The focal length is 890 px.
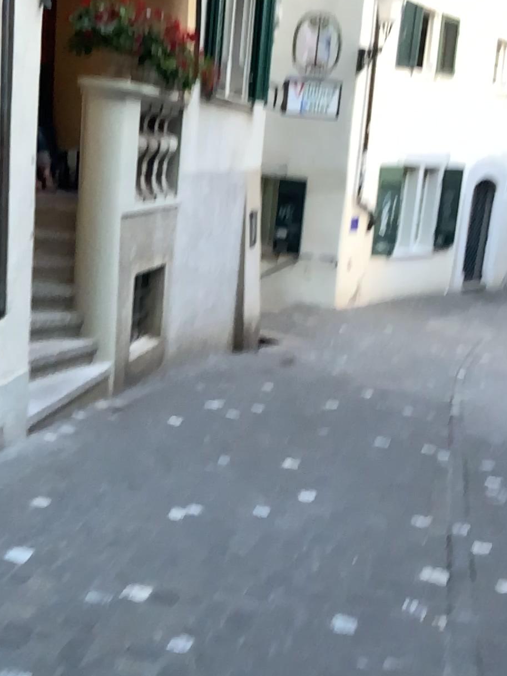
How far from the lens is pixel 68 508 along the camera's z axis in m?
3.89

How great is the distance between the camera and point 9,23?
4.32 m

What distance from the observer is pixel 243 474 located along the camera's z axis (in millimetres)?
4828

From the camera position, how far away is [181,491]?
438 centimetres

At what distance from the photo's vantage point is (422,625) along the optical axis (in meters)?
3.20

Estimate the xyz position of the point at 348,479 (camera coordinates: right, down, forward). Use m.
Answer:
(0.52, 0.78, 5.00)

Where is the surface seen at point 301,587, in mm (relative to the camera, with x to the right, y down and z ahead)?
(183, 945, 3400)

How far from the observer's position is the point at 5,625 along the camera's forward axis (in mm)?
2716

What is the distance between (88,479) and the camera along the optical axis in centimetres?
437

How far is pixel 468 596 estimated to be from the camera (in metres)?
3.54

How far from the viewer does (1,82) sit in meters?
4.31

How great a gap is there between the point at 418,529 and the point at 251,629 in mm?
1566

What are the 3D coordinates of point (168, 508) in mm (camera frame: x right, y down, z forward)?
(-392, 781, 4095)
